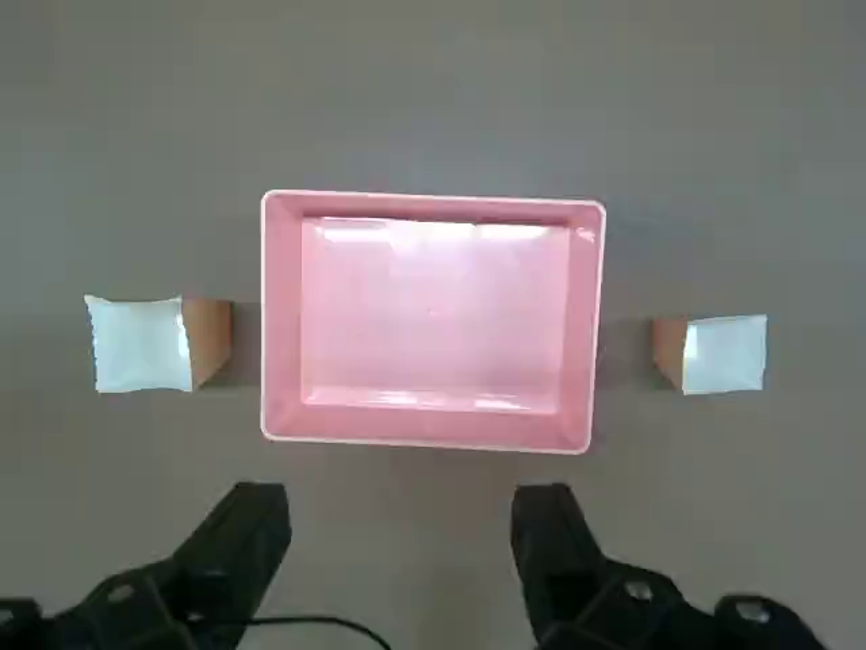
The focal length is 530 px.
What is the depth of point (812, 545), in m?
0.610
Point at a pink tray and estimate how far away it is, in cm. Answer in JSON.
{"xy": [430, 321], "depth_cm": 59.3}
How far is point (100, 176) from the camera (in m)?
0.587
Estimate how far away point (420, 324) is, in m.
0.594
